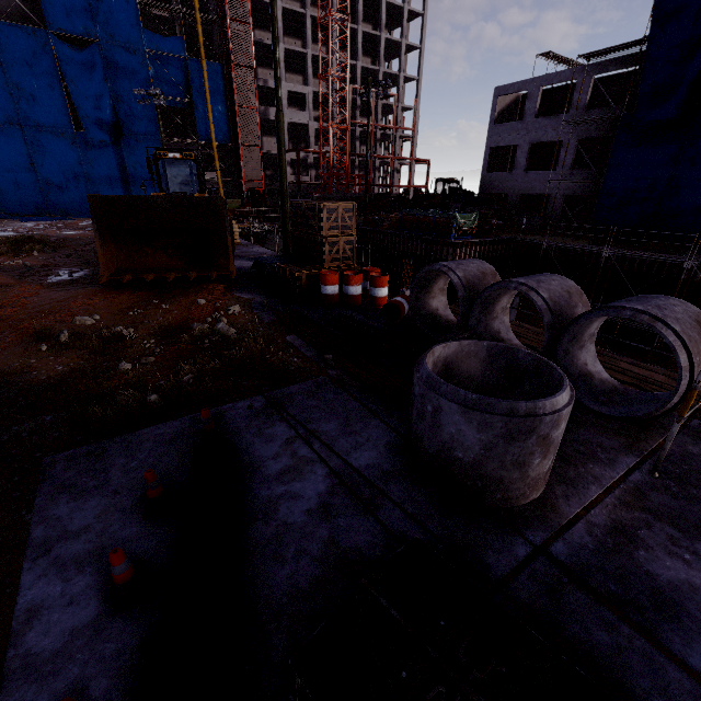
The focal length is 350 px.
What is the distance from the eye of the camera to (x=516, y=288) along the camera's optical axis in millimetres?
5934

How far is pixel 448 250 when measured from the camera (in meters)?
24.1

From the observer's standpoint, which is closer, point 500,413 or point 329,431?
point 500,413

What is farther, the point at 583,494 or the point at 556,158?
the point at 556,158

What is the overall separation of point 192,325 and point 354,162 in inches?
2191

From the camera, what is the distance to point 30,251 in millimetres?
17094

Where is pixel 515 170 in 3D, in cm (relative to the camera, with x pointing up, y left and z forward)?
(1638, -1498, 3186)

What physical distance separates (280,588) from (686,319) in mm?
5861

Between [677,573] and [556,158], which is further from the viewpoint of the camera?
[556,158]

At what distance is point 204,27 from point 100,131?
56.5ft

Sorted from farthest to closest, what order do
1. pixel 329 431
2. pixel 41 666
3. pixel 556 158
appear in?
1. pixel 556 158
2. pixel 329 431
3. pixel 41 666

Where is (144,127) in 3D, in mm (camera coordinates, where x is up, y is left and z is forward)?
(24563, 22753, 38625)

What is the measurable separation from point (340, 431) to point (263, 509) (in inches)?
60.9

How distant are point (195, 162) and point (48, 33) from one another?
36.2 meters

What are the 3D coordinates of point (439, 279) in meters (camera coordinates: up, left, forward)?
(1.70, -2.15, 8.45)

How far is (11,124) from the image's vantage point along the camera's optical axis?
3328cm

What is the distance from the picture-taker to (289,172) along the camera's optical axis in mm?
50656

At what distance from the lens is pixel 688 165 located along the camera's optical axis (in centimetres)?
2133

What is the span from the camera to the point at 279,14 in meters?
43.2

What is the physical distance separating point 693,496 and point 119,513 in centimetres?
626

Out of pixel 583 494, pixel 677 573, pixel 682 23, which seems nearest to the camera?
pixel 677 573

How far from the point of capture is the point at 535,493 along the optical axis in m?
3.83

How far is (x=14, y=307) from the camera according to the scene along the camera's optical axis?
9500mm
